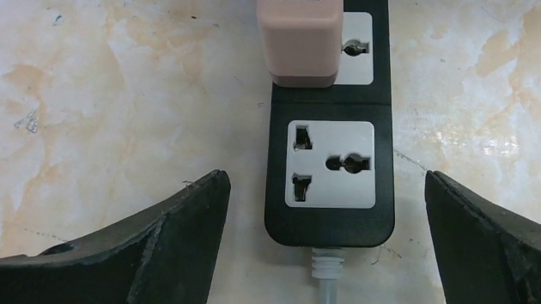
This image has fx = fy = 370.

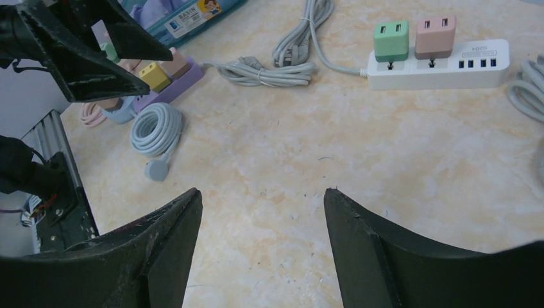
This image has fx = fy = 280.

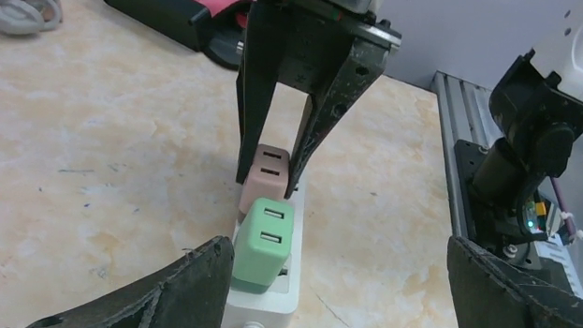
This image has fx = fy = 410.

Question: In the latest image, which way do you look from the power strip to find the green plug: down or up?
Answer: up

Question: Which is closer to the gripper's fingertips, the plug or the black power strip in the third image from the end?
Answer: the black power strip

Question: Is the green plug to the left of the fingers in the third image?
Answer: yes

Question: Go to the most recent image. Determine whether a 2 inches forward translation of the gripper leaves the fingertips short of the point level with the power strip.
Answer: no

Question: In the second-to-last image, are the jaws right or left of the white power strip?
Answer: left

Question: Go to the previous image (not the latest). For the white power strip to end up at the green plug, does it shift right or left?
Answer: left

